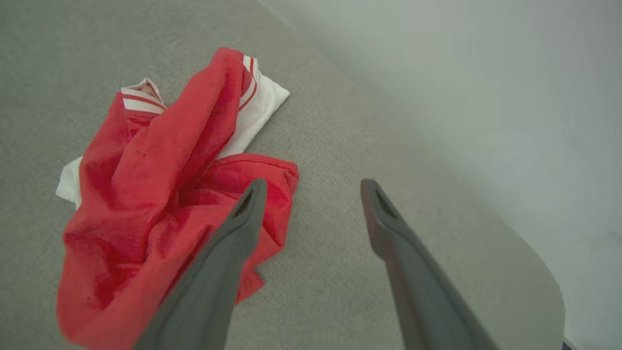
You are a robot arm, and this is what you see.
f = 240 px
need distance the spot at (219, 277) to the spot at (242, 331)
(in cm) 18.5 centimetres
Estimate the camera's range to the spot at (428, 40). (in cm) 37.1 centimetres
The spot at (63, 253) to the spot at (552, 250), how far in cm? 81.9 centimetres
Say the depth of the spot at (242, 331). (in cm) 20.9 centimetres
Which object lies further away from the lens, the spot at (219, 277) or the spot at (63, 253)? the spot at (63, 253)
How far off is the spot at (432, 117) from whoever took this picture in cm? 46.5 centimetres
depth of the spot at (415, 169)
(in cm) 32.2 centimetres
At what distance from the camera does the spot at (552, 250) appear in cm? 49.8 centimetres
